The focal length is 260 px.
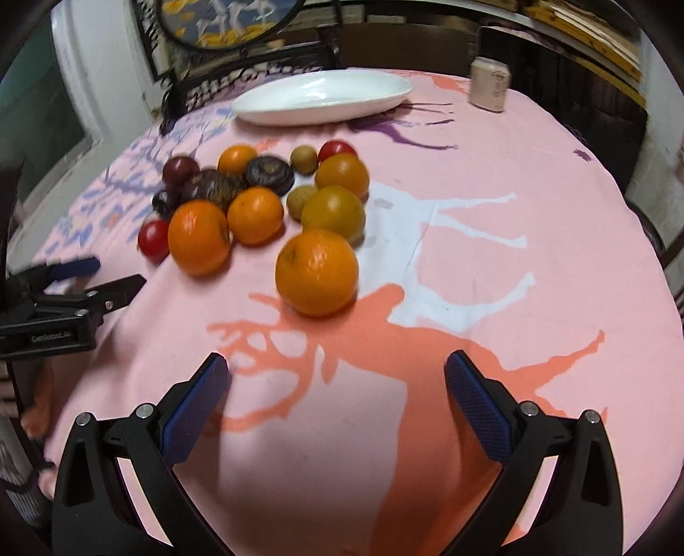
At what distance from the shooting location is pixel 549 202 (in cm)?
17.0

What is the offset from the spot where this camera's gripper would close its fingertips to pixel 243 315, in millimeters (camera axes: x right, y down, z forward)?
(-53, -16, 8)

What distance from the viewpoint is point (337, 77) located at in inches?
14.38

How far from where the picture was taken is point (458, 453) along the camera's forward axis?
0.09 meters

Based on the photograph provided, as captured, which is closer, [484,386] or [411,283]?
[484,386]

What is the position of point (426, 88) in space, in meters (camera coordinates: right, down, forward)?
(0.161, -0.350, 0.370)

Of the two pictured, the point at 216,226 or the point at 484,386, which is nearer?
the point at 484,386

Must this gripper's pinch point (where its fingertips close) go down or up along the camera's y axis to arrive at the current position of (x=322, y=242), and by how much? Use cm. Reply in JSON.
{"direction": "up", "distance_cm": 5.3}

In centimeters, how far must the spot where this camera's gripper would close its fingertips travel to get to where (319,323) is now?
1.8

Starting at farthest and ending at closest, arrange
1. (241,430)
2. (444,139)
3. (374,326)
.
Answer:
(444,139)
(374,326)
(241,430)

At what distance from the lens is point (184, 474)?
0.277 ft

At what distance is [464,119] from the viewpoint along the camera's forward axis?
27.3 centimetres

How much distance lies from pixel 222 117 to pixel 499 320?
1.548ft

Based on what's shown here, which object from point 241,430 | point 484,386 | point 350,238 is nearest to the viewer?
point 484,386

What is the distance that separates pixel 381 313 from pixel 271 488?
0.327 feet

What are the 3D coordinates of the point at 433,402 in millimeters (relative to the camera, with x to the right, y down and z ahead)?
(42, 55, 102)

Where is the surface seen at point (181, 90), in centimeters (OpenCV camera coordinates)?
(-33.3, -39.8, 37.3)

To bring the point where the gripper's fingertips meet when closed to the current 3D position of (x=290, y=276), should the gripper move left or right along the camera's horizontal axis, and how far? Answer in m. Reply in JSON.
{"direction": "left", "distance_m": 0.023}

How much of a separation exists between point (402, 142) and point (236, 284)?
0.677ft

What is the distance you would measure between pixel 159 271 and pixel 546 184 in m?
0.35

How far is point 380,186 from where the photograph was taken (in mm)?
192

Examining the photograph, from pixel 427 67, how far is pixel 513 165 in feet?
3.29

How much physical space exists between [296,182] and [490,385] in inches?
7.63

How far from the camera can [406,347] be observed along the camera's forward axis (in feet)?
0.39

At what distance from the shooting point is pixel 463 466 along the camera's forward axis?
0.08 metres

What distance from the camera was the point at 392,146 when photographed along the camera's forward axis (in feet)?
0.76

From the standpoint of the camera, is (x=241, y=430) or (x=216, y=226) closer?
(x=241, y=430)
